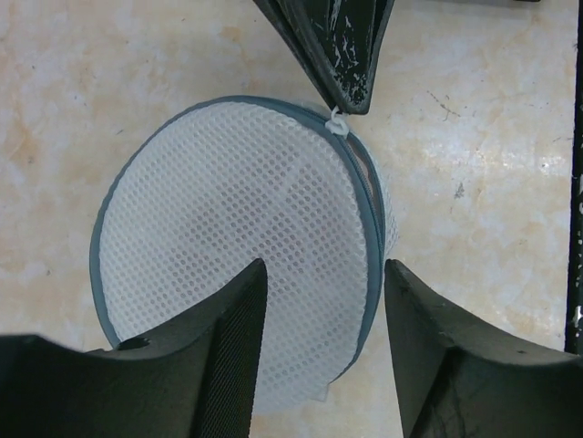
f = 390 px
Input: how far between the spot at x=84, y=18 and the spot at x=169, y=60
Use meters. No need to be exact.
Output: Approx. 0.10 meters.
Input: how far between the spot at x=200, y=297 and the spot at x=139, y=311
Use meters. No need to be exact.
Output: Approx. 0.04 meters.
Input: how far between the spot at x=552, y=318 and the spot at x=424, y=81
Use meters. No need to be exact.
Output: Approx. 0.20 meters.
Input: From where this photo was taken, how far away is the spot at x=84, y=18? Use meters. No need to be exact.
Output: Approx. 0.37 meters.
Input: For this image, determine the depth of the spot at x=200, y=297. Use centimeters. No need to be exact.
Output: Approx. 21 centimeters.
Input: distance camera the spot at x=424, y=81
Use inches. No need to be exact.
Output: Approx. 12 inches.
